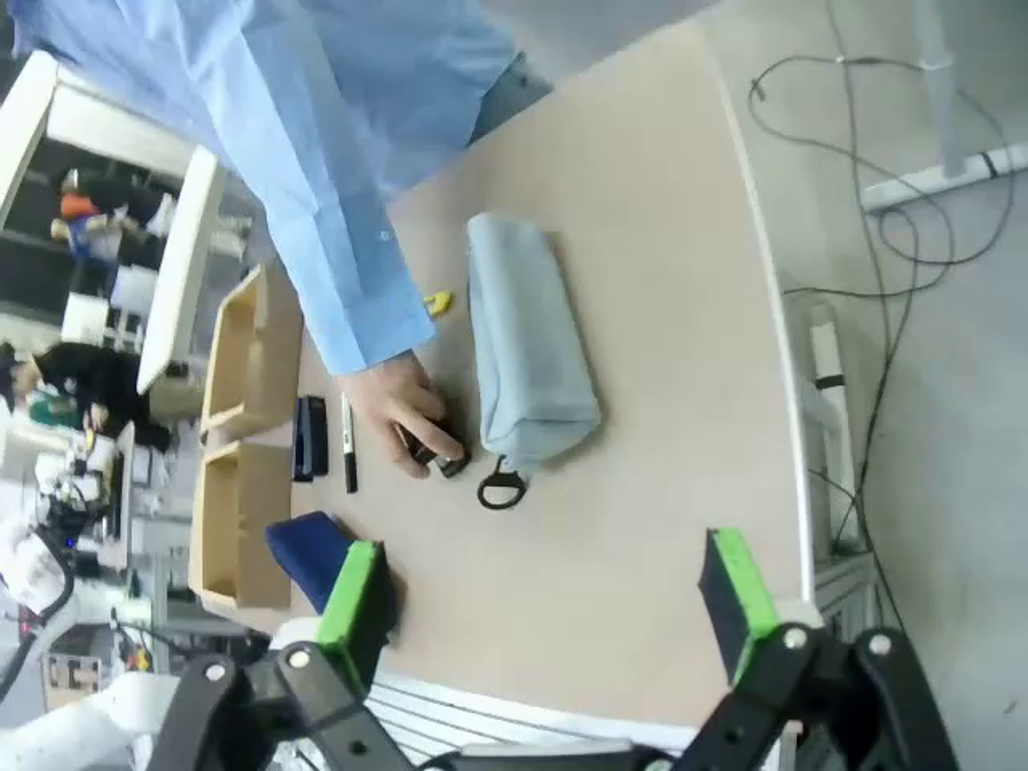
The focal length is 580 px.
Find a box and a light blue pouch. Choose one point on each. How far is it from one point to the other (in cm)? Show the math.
Box: at (244, 477), depth ≈ 75.8 cm
Light blue pouch: at (540, 408), depth ≈ 40.1 cm
Gap across the image ≈ 41.7 cm
Depth gap = 75.8 - 40.1 = 35.7 cm
Distance = sqrt(gap across the image^2 + depth gap^2) = sqrt(41.7^2 + 35.7^2) = 54.9 cm
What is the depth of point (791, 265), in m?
1.120
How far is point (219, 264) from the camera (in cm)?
336.0
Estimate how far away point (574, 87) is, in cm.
54.3
